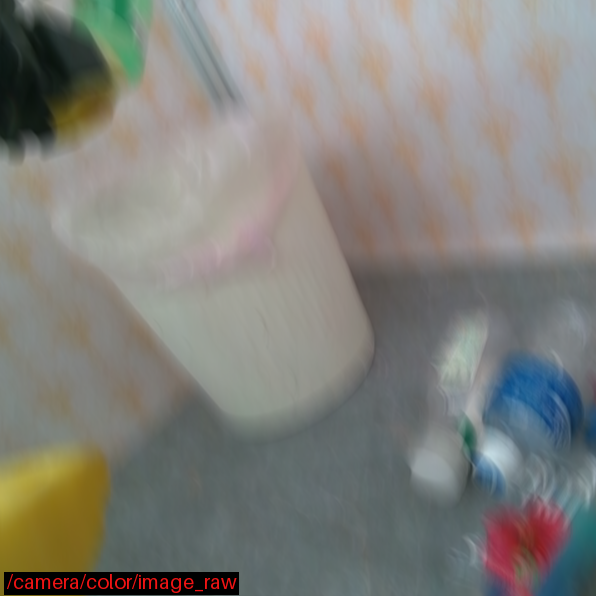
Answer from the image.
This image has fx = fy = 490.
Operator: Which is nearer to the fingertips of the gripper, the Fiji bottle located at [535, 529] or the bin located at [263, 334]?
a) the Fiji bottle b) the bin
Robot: a
